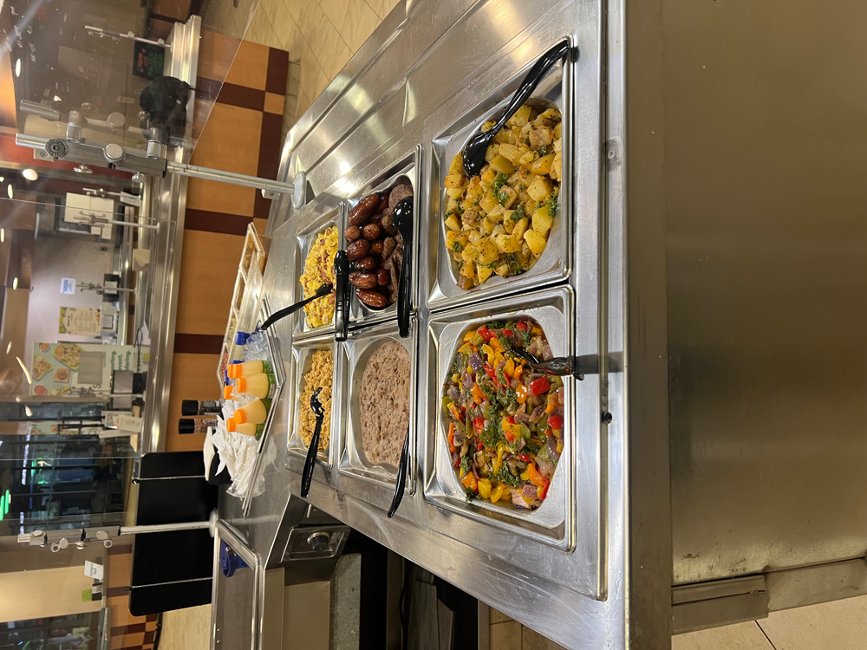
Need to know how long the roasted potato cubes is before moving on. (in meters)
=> 0.247 m.
